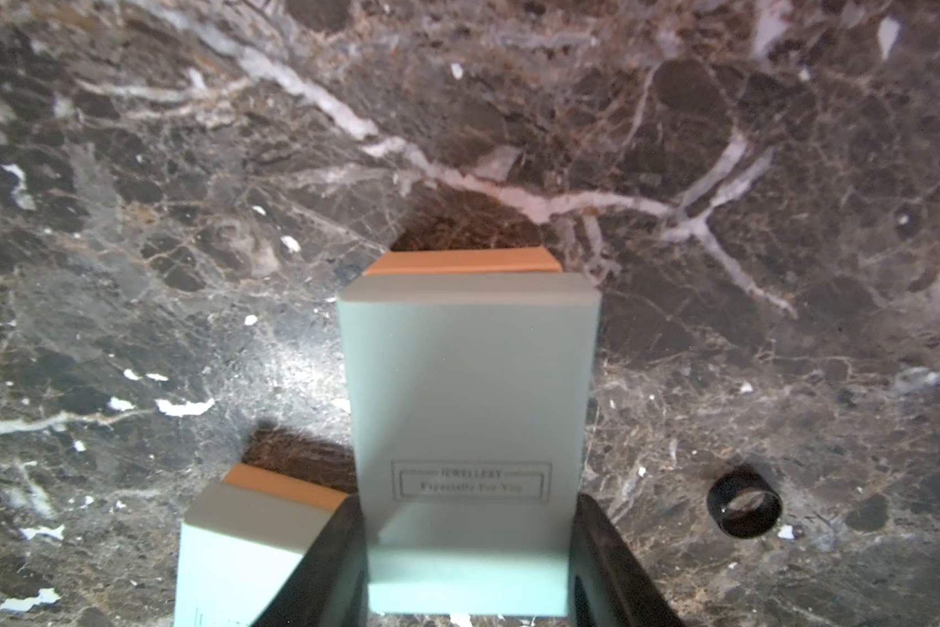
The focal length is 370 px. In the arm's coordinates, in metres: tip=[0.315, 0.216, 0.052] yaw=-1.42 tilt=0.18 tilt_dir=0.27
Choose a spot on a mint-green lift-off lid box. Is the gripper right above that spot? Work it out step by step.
Mint-green lift-off lid box: pixel (470, 351)
Going straight down, the gripper lands at: (465, 516)
Gap right in the picture ≈ 0.001 m
Gap up in the picture ≈ 0.045 m
Picture right, in the arm's axes = (cos(yaw), sin(yaw)) = (cos(-1.42), sin(-1.42)) = (0.150, -0.989)
Picture up, in the arm's axes = (-sin(yaw), cos(yaw)) = (0.989, 0.150)
Move = gap right × picture right + gap up × picture up = 0.001 × (0.150, -0.989) + 0.045 × (0.989, 0.150) = (0.045, 0.006) m
Goal = tip + move = (0.315, 0.216) + (0.045, 0.006) = (0.360, 0.222) m
Length of the move = √(0.045² + 0.006²) = 0.045 m
Lined up (within 0.02 m)? 0.045 ≥ 0.02, so no
